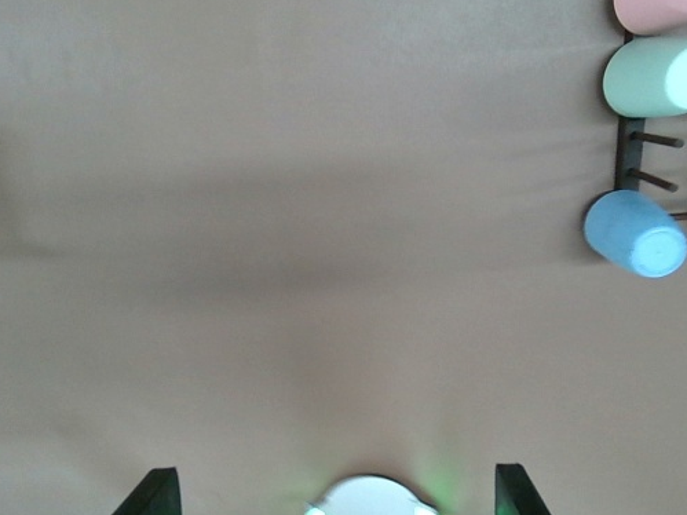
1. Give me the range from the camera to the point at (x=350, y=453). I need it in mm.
about 732 mm
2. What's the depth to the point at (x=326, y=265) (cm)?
about 65.0 cm
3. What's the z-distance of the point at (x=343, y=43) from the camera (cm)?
about 57.0 cm
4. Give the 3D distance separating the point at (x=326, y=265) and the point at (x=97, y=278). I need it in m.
about 0.293 m
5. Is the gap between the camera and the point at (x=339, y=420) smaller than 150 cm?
yes
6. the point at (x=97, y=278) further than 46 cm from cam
yes
